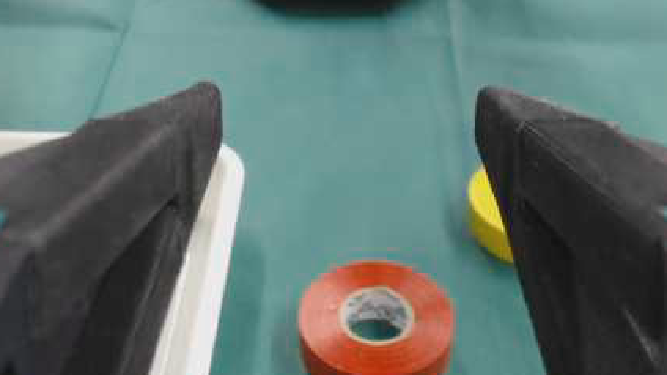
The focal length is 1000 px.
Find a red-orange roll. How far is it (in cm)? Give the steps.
Pixel: (376, 323)
Opposite edges: (299, 330), (453, 330)
Span in pixels = 453 - 299 = 154 px
Real span ≈ 7.2 cm
Depth = focal length · real span / span in pixels = 1000 · 7.2 / 154 = 46.8 cm
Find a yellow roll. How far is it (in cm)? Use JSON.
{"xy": [485, 216], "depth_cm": 53.4}
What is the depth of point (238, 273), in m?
0.527
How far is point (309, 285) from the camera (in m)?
0.519
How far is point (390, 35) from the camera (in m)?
0.745
